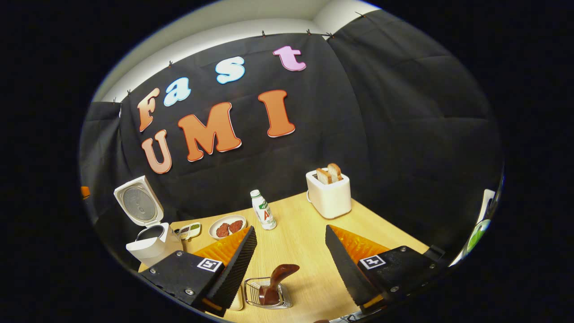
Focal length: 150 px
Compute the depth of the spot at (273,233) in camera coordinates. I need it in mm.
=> 486 mm.
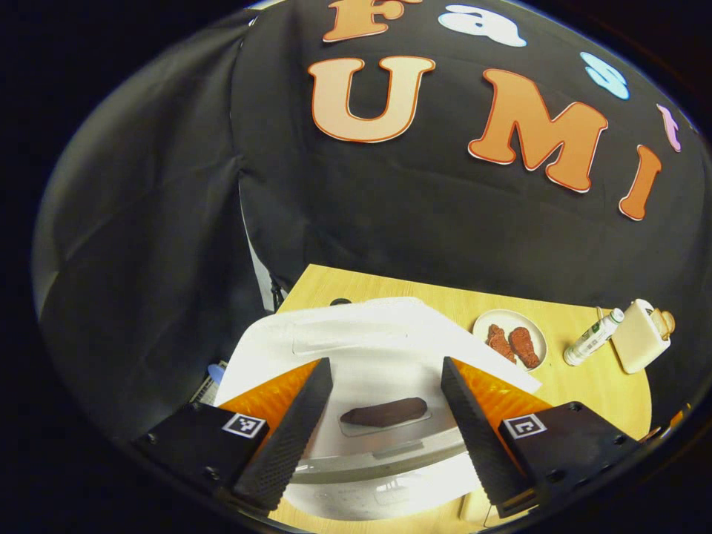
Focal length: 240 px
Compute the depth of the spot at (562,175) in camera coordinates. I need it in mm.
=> 372 mm.
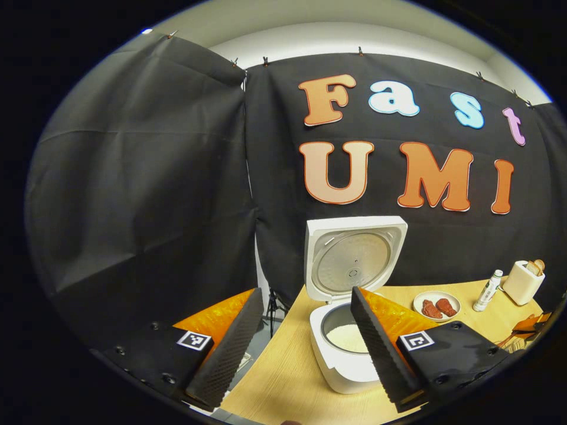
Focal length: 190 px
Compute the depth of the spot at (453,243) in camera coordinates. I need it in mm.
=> 580 mm.
